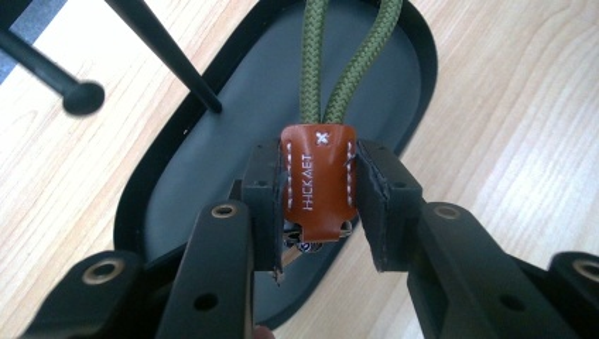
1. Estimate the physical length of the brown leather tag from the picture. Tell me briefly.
About 36 mm.
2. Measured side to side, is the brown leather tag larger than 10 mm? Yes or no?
Yes
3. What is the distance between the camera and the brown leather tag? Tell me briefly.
Looks like 91 mm.
